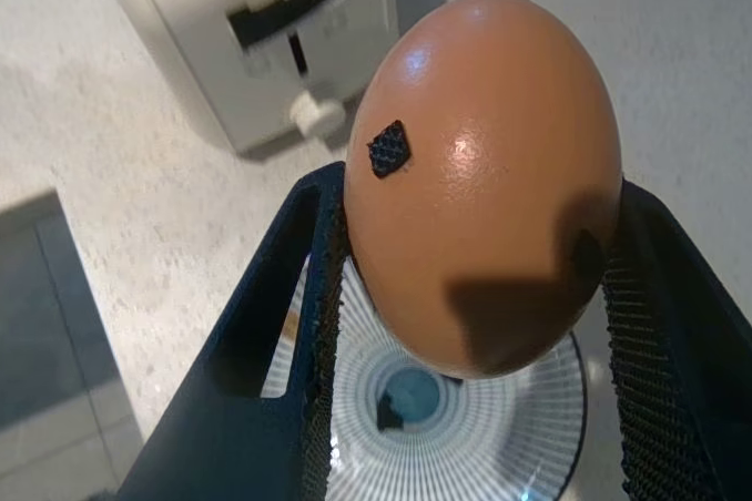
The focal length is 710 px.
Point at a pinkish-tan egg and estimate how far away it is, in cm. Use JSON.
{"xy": [483, 183], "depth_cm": 9.1}
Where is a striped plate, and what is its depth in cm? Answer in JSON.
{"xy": [471, 484], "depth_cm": 37.4}
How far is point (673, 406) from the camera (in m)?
0.083
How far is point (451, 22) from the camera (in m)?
0.100
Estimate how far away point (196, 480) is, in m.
0.072
